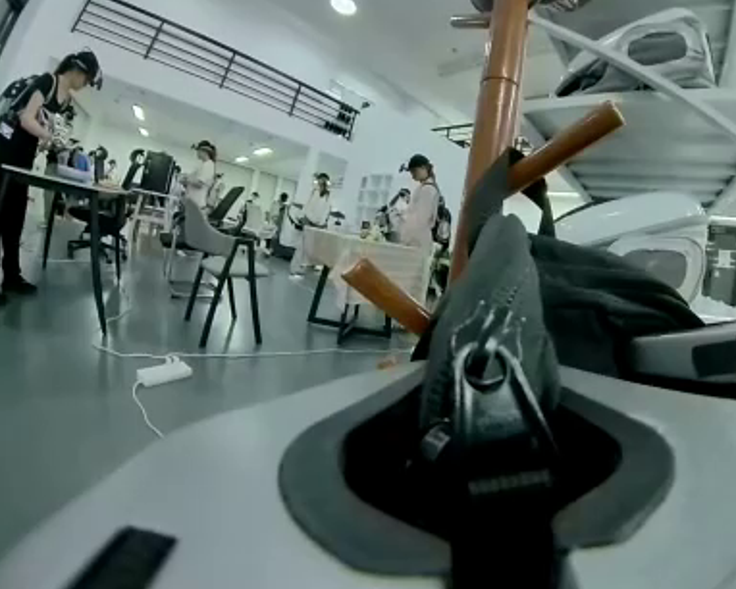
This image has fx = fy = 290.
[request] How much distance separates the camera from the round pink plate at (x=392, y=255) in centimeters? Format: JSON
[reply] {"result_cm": null}
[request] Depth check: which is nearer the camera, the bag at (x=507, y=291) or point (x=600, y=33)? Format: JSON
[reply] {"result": "bag at (x=507, y=291)"}
